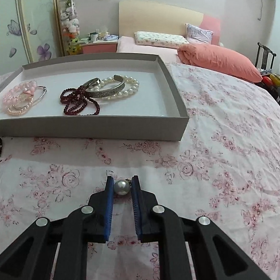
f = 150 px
- spatial distance the pink nightstand at 99,46 to the coral quilt at 219,58 (cm): 140
- distance between the bed at 135,49 and the point at 233,242 (cm): 161
- distance the point at 239,193 to the point at 86,198 (cm): 15
- the bed at 135,49 camera distance (cm): 132
